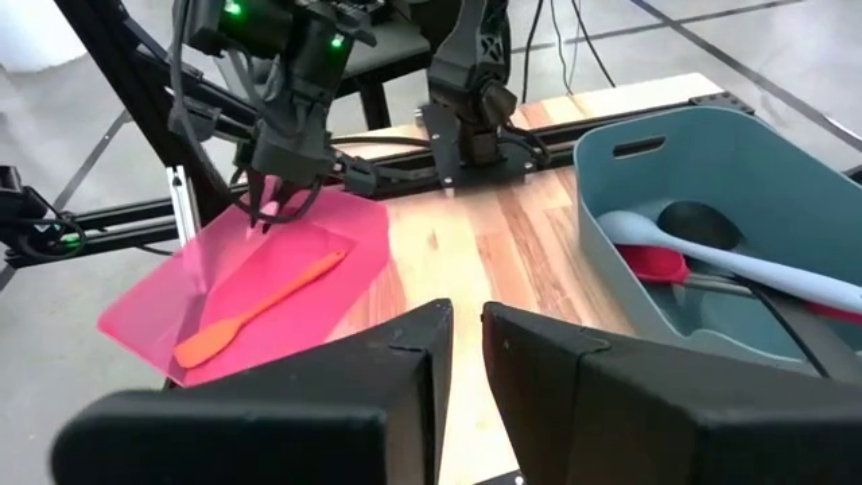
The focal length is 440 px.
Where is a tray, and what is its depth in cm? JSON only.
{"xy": [256, 275], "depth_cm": 51.9}
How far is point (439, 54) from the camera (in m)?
0.507
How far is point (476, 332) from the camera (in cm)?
43.4
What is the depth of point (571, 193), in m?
0.563
